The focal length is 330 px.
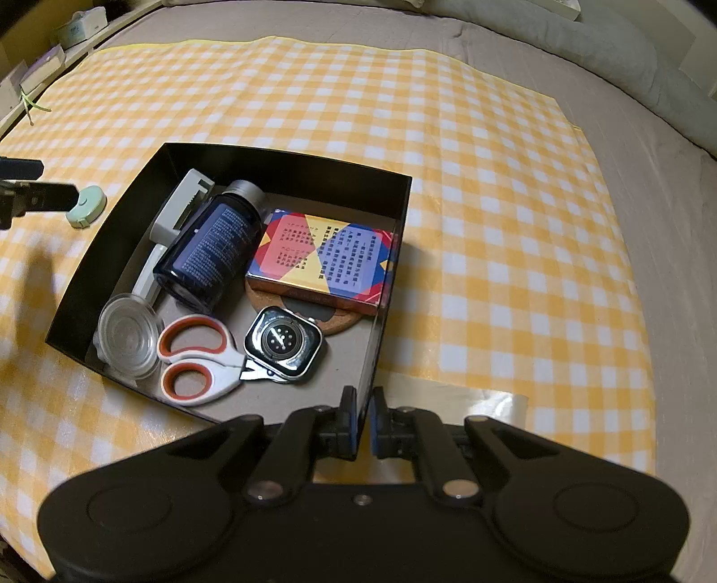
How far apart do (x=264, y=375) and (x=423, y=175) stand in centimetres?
23.3

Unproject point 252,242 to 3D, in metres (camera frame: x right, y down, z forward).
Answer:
(-0.078, -0.047, 0.219)

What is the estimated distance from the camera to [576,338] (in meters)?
0.250

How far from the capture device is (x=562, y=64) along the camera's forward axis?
1.832ft

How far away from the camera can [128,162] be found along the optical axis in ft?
0.939

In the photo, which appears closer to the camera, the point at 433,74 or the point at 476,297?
the point at 476,297

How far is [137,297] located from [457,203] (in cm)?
27.9

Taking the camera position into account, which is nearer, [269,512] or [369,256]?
[269,512]

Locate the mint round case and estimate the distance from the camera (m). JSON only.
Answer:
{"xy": [89, 206], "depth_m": 0.242}

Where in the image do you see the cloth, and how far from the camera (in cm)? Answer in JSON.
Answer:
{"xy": [493, 179], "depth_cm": 31.5}

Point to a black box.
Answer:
[397,229]

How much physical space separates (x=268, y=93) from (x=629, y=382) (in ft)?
1.723

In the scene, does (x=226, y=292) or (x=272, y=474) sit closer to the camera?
(x=272, y=474)

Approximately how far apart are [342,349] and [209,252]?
0.108 metres

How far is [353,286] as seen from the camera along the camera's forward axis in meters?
0.214

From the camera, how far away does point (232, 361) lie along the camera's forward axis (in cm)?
20.5

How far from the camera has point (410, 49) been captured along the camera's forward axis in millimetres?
448

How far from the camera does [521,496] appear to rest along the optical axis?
0.153 feet

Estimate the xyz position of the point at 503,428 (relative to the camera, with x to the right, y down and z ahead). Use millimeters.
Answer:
(36, 31, 79)

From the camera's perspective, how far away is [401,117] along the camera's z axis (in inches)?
13.49
